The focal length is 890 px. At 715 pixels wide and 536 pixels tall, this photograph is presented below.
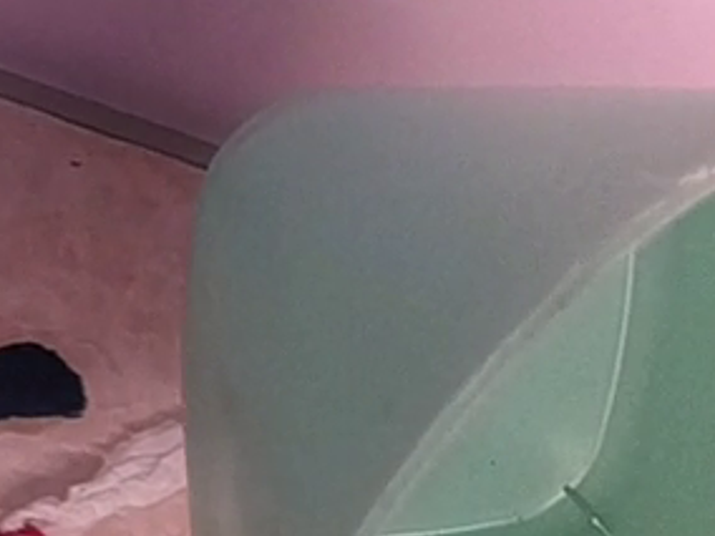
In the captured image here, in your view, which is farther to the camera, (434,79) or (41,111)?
(434,79)

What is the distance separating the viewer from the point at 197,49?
0.52 metres

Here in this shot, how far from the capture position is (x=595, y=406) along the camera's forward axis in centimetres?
25.1

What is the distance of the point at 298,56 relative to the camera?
530 millimetres

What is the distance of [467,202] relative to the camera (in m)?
0.08

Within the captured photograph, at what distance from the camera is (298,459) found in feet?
0.27

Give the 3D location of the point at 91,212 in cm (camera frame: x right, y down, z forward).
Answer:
(-15.3, -3.2, 49.8)

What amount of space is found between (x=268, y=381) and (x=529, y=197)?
40 mm

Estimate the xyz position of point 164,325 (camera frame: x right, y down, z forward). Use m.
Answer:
(-0.108, 0.033, 0.491)

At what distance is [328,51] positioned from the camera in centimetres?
52.6

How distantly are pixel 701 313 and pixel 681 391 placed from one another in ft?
0.08

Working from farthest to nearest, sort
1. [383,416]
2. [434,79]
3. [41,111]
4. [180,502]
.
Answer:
[434,79] > [41,111] > [180,502] > [383,416]

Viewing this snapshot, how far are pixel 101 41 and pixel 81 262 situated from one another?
0.14 metres

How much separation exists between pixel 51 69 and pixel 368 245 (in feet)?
1.60

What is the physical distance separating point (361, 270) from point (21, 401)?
14.15 inches

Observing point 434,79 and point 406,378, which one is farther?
point 434,79

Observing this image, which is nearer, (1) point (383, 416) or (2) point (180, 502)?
(1) point (383, 416)

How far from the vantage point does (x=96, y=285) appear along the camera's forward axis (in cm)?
47.7

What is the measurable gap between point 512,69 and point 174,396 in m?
0.29

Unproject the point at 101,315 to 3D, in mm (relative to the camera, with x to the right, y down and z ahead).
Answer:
(-139, 27, 471)

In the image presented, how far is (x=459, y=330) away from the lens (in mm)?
68

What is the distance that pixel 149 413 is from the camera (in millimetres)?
458

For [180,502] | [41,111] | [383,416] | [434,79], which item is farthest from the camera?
[434,79]
